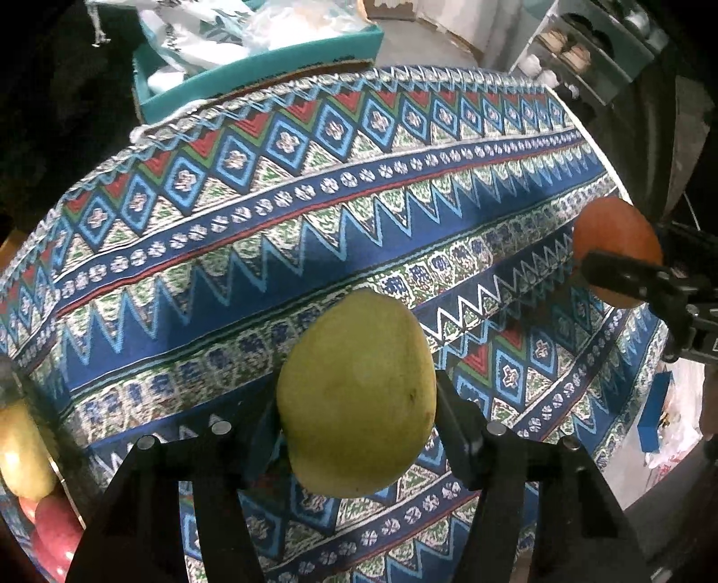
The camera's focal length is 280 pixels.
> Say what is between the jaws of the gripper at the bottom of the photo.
A yellow-green fruit that looks like a mango is between the jaws.
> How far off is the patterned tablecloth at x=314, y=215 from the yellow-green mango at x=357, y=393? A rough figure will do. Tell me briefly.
Around 12 centimetres.
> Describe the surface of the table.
It is covered with a mostly blue cloth patterned with zigzags, diamonds and stripes.
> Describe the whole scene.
A black gripper is around a yellow-green fruit that looks like a mango, above a table with a blue patterned cloth. A round orange object is by another black gripper on the right, and yellow and red fruits are at the lower left. Behind the table are a teal box with plastic-wrapped items and a rack of shoes.
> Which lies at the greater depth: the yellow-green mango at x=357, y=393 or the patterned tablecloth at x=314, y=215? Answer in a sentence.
I think the patterned tablecloth.
